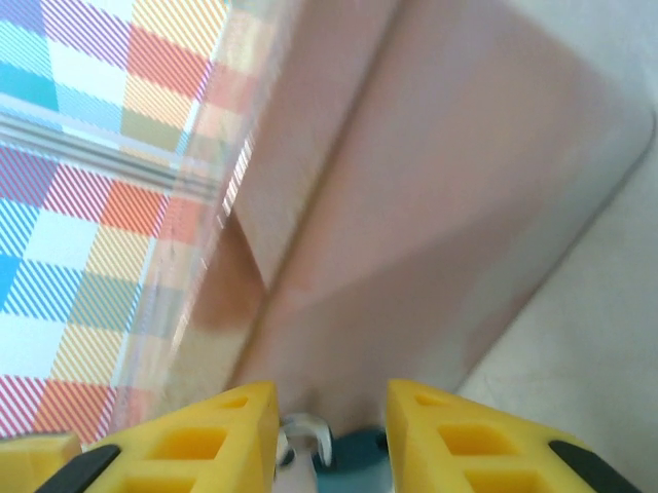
Query: What distance is the spot at <80, 298> from the camera at?
a. 132.2 centimeters b. 66.5 centimeters
Result: b.
Query: Find the distance between the padlock near <355, 452> and the spot at <117, 453>.
a. 13.8 centimeters b. 4.1 centimeters c. 25.3 centimeters d. 7.5 centimeters
Result: d.
Query: Checking: how far is the spot at <338, 430> from the spot at <459, 292>?
a. 5.5 centimeters b. 3.3 centimeters
Result: a.
Query: depth from camera for the spot at <338, 430>
a. 11.8 centimeters b. 46.6 centimeters c. 23.5 centimeters d. 6.0 centimeters
Result: a.
Query: Tell me by how much the padlock near <355, 452> is farther from the camera than the spot at <117, 453>.
a. 5.6 centimeters b. 4.0 centimeters c. 8.0 centimeters d. 11.3 centimeters
Result: a.
